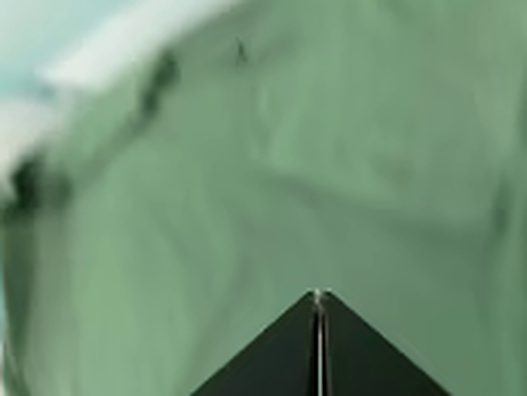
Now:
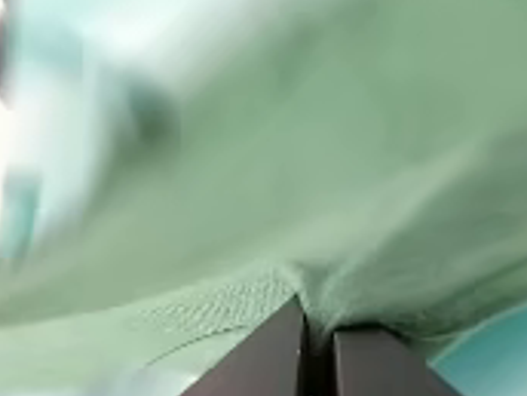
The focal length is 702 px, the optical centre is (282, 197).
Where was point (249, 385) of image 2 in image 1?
on the gripper
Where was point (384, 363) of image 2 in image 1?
on the gripper
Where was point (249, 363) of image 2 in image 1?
on the gripper
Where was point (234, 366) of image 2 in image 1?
on the gripper
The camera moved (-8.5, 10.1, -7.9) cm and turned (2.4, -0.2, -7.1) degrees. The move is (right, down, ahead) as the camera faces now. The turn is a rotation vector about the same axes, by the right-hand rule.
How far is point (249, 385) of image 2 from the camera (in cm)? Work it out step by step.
In image 1: it moves with the camera, so can't triangulate
Depth ~ 11.7 cm
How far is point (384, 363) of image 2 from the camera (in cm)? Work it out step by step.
In image 1: it moves with the camera, so can't triangulate
Depth ~ 12.6 cm
